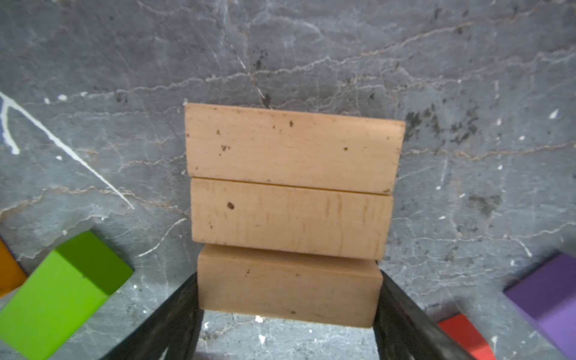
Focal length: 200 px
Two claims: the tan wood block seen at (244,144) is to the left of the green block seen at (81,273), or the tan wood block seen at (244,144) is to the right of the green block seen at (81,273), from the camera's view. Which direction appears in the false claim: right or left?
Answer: left
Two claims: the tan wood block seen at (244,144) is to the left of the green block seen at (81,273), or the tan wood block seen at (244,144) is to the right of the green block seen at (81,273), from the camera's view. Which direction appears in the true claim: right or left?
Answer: right
